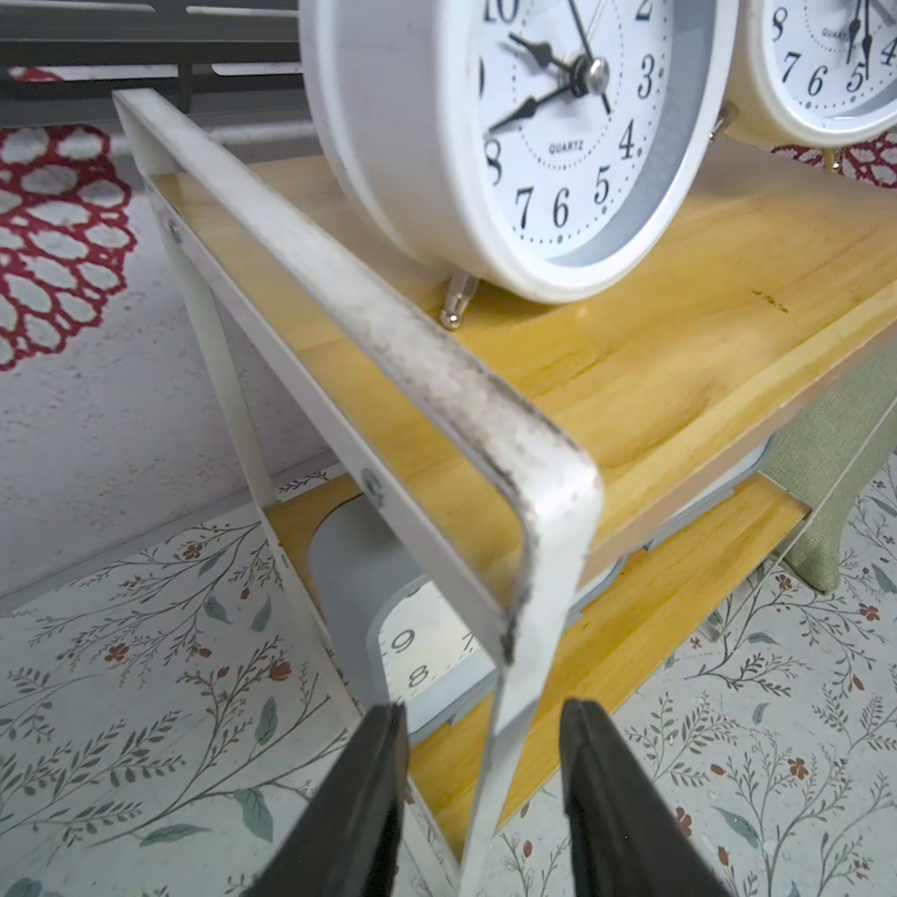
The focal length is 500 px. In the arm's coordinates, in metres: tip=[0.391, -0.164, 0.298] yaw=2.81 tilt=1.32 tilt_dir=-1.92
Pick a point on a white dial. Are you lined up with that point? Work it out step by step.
White dial: pixel (838, 66)
Where the gripper would land if it went straight down: (497, 726)
Gap right in the picture ≈ 0.110 m
Gap up in the picture ≈ 0.167 m
Picture right, in the arm's axes = (cos(yaw), sin(yaw)) = (cos(2.81), sin(2.81)) = (-0.946, 0.326)
Picture up, in the arm's axes = (-sin(yaw), cos(yaw)) = (-0.326, -0.946)
Move = gap right × picture right + gap up × picture up = 0.110 × (-0.946, 0.326) + 0.167 × (-0.326, -0.946) = (-0.159, -0.122) m
Goal = tip + move = (0.391, -0.164) + (-0.159, -0.122) = (0.232, -0.286) m
Length of the move = √((-0.159)² + (-0.122)²) = 0.200 m
Lined up (within 0.02 m)? 0.200 ≥ 0.02, so no
